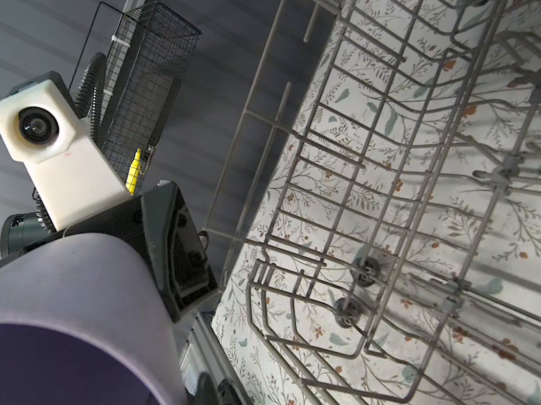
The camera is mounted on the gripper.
Operator: depth check: the spot at pixel [380, 74] vs the spot at pixel [335, 362], which is farther
Answer in a sentence.
Robot: The spot at pixel [380, 74] is further.
Operator: camera to the spot at pixel [530, 17] distance pls
Tell me briefly.
Robot: Depth: 0.428 m.
Operator: Depth reading at the spot at pixel [517, 167]? Tell me briefly.
Robot: Around 0.360 m.
Operator: How far from the camera would you say the spot at pixel [506, 147] is? Answer in a sentence.
Robot: The camera is 0.403 m from the spot at pixel [506, 147].
Operator: What's the camera depth reading for the spot at pixel [8, 19]? Answer in a sentence.
Robot: It's about 0.500 m away.
Operator: Tell me if the spot at pixel [406, 67] is nearer to the camera than 0.3 m. Write 1 for yes and 0 for no.
Robot: 0
Operator: Estimate, in the real 3D scene, the distance from the spot at pixel [380, 74] to the spot at pixel [335, 362]. Tell me briefly.
Robot: ~0.395 m
